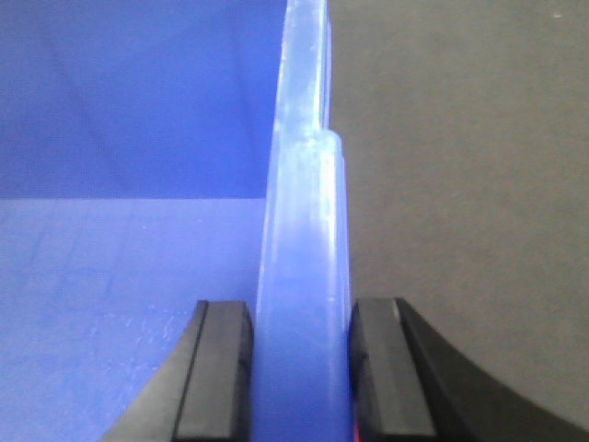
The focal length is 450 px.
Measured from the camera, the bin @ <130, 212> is 14 inches away.
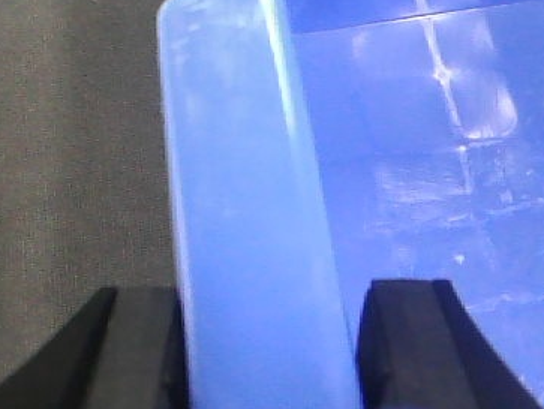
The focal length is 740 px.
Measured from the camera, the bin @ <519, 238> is 11 inches away.
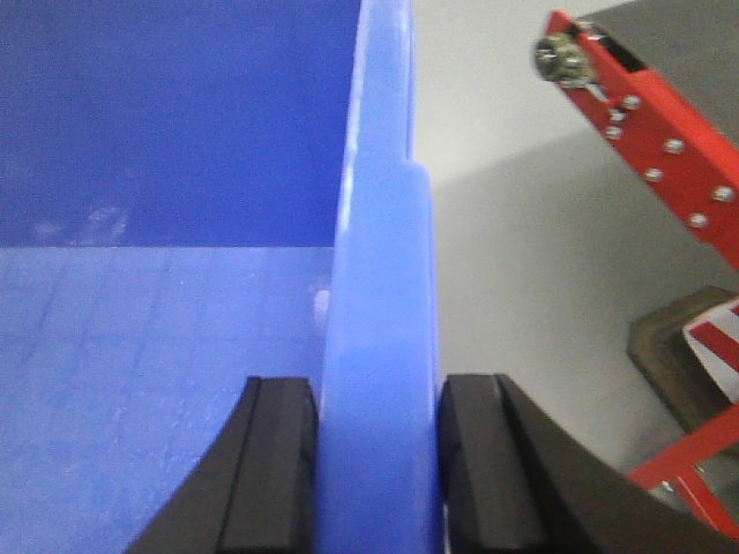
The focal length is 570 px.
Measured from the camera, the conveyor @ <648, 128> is 26 inches away.
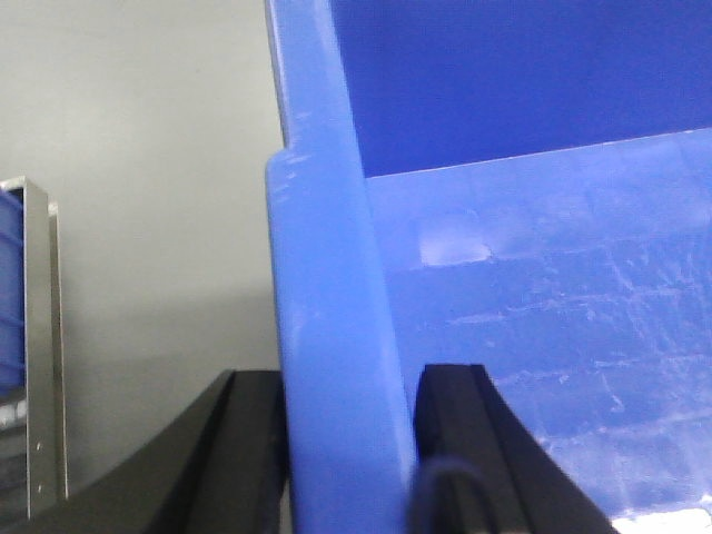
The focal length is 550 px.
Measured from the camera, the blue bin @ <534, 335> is 11 inches away.
